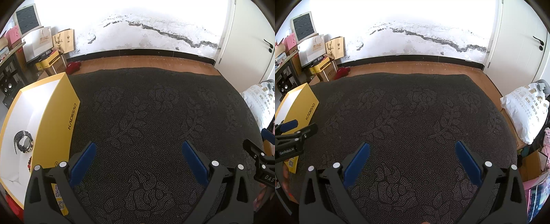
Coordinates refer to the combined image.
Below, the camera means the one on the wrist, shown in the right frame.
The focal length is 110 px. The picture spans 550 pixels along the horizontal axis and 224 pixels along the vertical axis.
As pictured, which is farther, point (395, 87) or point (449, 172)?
point (395, 87)

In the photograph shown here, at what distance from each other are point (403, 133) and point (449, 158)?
0.119 m

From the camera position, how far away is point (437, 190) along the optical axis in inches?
6.31

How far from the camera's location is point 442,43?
1203mm

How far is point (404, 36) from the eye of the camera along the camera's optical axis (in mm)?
1149

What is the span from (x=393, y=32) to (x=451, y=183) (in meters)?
1.560

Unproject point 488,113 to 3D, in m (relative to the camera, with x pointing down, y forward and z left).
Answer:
(0.004, 0.277, -0.243)

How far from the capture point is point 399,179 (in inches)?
6.90

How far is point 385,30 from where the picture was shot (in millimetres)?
1052

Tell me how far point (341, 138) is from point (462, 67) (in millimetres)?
1698

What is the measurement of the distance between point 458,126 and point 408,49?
141.3 cm

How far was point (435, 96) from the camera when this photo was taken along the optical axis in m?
0.320

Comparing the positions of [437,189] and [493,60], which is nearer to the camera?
[437,189]

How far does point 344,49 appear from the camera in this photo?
1175 mm

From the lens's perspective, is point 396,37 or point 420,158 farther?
point 396,37

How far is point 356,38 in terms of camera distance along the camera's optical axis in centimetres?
108.0

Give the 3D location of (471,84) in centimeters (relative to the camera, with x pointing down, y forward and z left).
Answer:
(-11.8, 37.5, -23.8)
